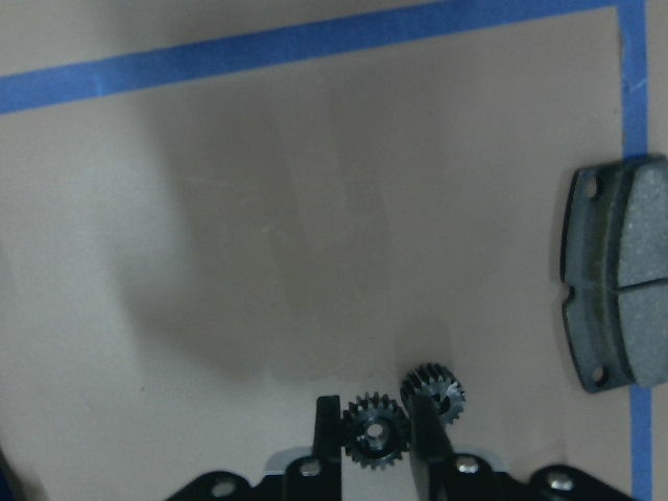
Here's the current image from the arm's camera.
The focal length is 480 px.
I need the actual distance from pixel (246, 414) to pixel (479, 295), not the on-screen one. In meters, please.
about 0.095 m
How far is pixel (101, 109) from me, looking through this camera (meters)?
about 0.142 m
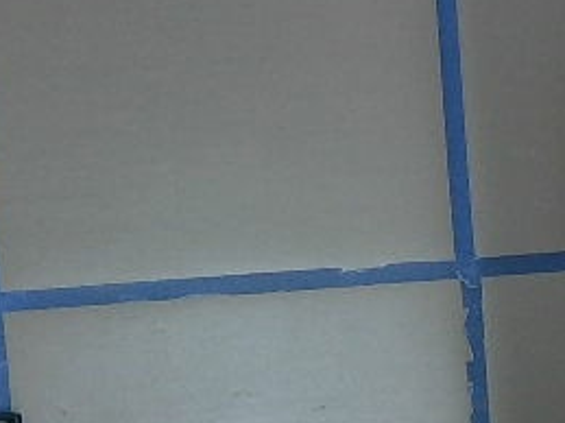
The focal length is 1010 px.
I need the actual distance from pixel (284, 310) to pixel (247, 49), not the on-screen one. In meters, please.
about 0.131 m
How far is pixel (284, 310) from me, looking through this camera (meters)?
about 0.512 m
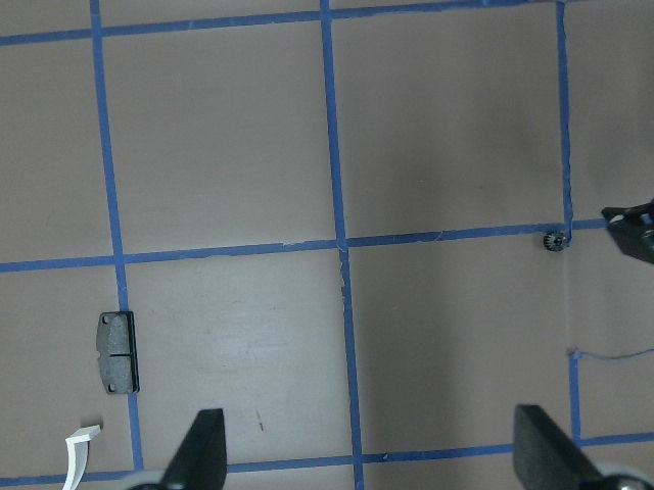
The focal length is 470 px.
I need the actual distance from pixel (104, 266) to pixel (96, 96), not the on-screen one. In meters, please.
about 0.180 m
How far is pixel (315, 97) from me, looking through this camera (meters)?
about 0.497 m
